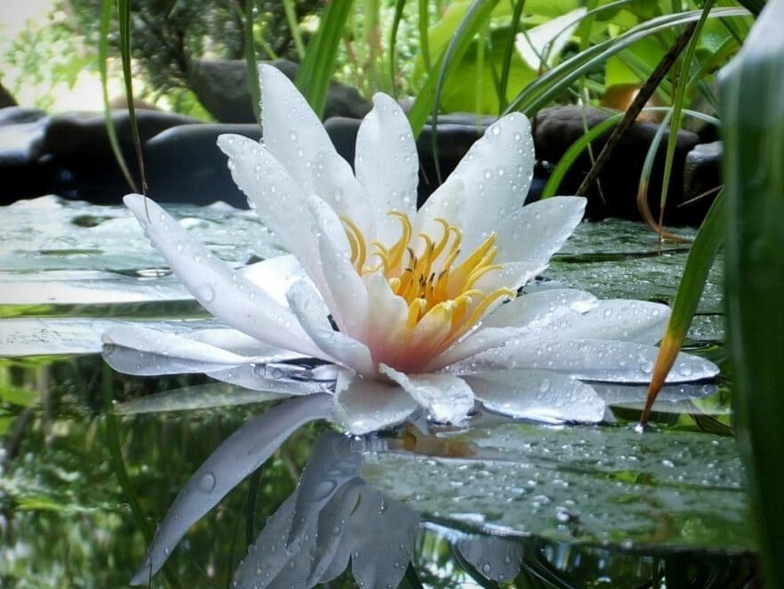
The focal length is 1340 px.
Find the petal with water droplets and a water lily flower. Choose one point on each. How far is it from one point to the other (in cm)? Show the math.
Petal with water droplets: pixel (588, 361), depth: about 28.7 cm
Water lily flower: pixel (396, 284), depth: about 28.2 cm
Difference in the image plane: about 4.4 cm
Depth difference = 28.7 - 28.2 = 0.5 cm
Straight-line distance = sqrt(difference in the image plane^2 + depth difference^2) = sqrt(4.4^2 + 0.5^2) = 4.4 cm
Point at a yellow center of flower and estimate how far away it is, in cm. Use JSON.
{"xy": [432, 273], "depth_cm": 29.0}
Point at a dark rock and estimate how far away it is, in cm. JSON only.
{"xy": [236, 90], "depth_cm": 160.8}
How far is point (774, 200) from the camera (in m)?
0.160
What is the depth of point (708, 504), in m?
0.212
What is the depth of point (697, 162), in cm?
71.0
